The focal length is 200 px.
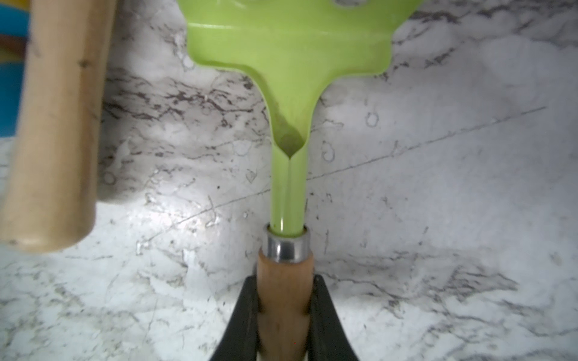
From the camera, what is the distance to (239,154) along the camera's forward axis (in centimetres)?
8.6

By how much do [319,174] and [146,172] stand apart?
0.242 ft

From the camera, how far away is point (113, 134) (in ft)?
0.27

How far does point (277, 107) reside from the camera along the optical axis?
0.242 ft

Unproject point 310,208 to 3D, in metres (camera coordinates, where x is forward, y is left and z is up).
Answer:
(0.093, -0.013, -0.014)

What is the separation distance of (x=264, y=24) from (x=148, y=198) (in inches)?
3.14

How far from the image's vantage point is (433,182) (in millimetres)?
94

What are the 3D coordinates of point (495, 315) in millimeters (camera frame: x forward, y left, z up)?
(113, -120, -73)

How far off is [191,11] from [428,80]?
9.3 cm

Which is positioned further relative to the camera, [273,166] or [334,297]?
[334,297]

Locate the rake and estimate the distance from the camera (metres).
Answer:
(289, 62), 0.073 metres

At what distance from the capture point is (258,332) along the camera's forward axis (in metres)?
0.08

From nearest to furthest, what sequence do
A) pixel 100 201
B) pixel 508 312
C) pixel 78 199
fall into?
pixel 78 199, pixel 100 201, pixel 508 312

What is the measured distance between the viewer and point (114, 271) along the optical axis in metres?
0.10

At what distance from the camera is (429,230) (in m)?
0.10

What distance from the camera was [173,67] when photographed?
7.7cm

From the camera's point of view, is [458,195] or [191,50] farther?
[458,195]

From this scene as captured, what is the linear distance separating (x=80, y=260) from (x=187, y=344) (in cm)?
6.5
